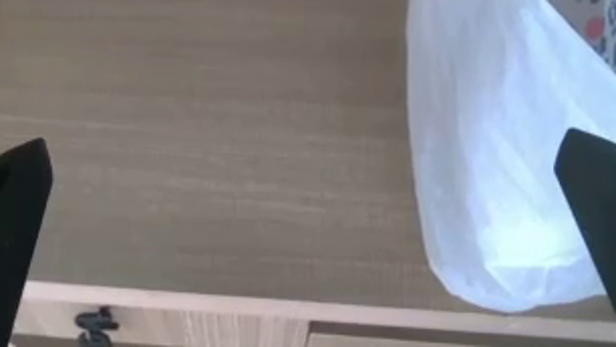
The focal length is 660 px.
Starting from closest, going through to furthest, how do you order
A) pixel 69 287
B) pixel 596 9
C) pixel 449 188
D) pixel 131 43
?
pixel 449 188, pixel 69 287, pixel 596 9, pixel 131 43

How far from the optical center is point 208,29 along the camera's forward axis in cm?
55.4

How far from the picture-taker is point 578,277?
35.9cm

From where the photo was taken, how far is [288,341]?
0.525 meters

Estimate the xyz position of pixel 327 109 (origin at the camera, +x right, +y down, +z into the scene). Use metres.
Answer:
(0.014, -0.048, 0.514)

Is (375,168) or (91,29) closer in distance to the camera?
(375,168)

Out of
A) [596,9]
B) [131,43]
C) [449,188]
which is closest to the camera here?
[449,188]

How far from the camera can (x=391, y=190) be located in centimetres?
47.8

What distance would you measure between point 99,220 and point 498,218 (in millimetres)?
256

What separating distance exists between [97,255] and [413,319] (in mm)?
209

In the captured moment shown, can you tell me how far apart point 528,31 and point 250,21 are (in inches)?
12.47

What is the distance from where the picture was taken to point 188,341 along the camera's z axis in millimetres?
531

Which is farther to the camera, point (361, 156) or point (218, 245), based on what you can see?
point (361, 156)

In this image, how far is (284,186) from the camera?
471mm

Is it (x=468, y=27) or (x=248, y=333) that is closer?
(x=468, y=27)

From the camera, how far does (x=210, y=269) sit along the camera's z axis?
0.427m

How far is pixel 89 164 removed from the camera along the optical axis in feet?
1.525

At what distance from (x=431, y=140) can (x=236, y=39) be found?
0.232m

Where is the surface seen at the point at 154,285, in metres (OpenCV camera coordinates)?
(-0.099, 0.072, 0.417)

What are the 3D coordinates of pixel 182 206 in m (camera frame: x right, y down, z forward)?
(-0.087, 0.024, 0.453)

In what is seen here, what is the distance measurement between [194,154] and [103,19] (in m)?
0.164

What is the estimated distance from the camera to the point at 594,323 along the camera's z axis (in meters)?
0.436

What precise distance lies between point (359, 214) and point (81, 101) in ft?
0.745
